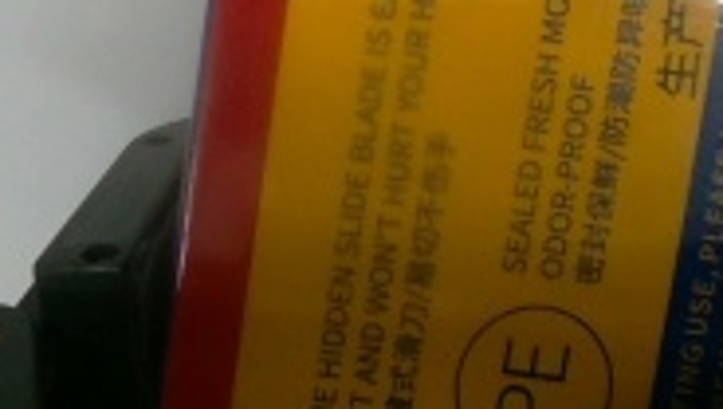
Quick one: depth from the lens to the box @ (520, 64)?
Roughly 6 cm from the viewpoint.

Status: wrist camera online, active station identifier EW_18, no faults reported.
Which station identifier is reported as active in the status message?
The active station identifier is EW_18.

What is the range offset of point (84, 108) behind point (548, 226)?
Estimated 6 cm.

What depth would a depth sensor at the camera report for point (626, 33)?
It's about 6 cm away.

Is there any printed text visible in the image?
Yes, there is.

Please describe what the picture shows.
The picture shows a close-up of yellow, red and blue packaging printed with English and Chinese text, with a dark gripper-like part at the left.

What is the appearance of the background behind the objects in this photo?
The background is a plain, light grey surface.

